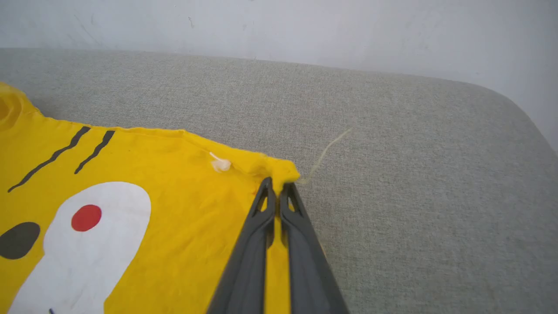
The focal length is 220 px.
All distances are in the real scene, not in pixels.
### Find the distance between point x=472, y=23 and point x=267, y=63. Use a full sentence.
The actual distance between point x=472, y=23 and point x=267, y=63 is close to 35.3 cm.

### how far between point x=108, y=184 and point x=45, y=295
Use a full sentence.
The actual distance between point x=108, y=184 and point x=45, y=295 is close to 8.6 cm.

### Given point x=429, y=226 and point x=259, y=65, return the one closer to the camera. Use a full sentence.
Of point x=429, y=226 and point x=259, y=65, the camera is closer to point x=429, y=226.

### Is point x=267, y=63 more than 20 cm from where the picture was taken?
Yep

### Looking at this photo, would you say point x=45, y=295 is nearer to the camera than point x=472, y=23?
Yep

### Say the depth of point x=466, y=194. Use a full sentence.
Measured from the camera, point x=466, y=194 is 19.2 cm away.

